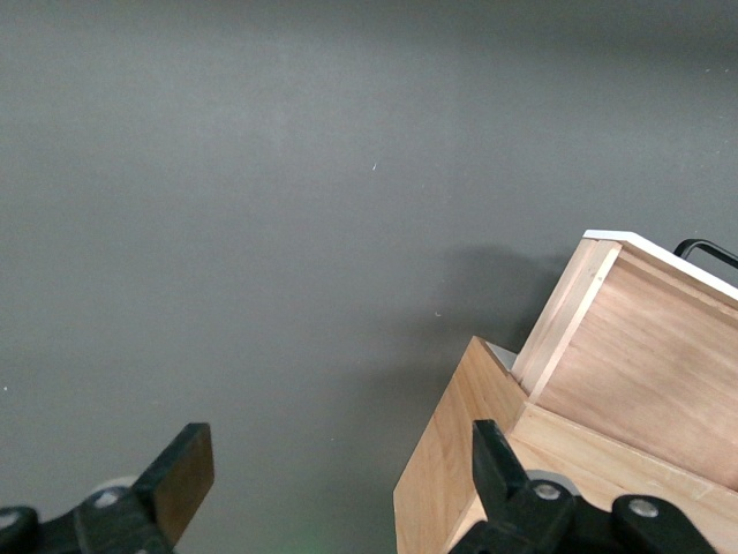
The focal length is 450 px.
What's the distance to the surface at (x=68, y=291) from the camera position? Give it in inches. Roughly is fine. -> 23 in
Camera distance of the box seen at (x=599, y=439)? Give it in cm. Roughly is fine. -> 39 cm
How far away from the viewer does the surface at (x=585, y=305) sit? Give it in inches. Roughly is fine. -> 16 in
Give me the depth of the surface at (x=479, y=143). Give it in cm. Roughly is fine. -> 55 cm
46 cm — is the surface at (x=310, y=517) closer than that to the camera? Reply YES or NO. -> NO
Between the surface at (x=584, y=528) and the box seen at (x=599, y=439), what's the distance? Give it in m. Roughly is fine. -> 0.34 m
